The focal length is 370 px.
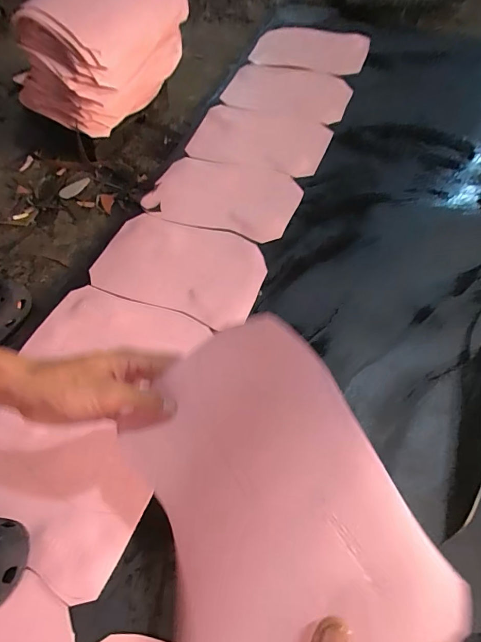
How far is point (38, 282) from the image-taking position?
0.624 metres

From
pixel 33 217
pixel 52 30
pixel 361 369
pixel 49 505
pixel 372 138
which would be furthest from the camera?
pixel 372 138

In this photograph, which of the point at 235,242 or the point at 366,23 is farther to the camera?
the point at 366,23

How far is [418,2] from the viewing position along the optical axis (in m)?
1.070

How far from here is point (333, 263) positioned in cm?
65.9

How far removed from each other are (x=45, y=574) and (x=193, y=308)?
1.317ft

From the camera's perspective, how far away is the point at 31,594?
1.177 ft

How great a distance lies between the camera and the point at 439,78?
1.010 meters

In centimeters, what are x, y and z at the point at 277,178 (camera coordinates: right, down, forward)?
(6.9, -27.4, 77.9)

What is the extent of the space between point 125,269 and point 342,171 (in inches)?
18.22

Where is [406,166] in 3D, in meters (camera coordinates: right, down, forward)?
(0.311, -0.285, 0.775)

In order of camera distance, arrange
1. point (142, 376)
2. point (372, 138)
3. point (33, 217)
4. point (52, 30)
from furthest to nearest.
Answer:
point (372, 138) → point (33, 217) → point (52, 30) → point (142, 376)

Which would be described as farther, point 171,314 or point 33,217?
point 33,217

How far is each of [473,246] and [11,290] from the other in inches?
29.47

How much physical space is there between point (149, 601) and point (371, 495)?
305 mm

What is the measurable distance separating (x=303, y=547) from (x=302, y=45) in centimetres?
114.1

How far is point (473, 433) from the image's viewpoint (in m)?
0.497

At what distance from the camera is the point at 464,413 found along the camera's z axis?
1.686ft

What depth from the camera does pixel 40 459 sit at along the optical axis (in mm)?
438

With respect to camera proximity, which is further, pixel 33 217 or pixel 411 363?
pixel 33 217

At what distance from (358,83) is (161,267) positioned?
0.686 meters

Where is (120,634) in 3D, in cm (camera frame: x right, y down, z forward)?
(-12.5, 32.8, 34.3)

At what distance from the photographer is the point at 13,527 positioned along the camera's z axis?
0.369m
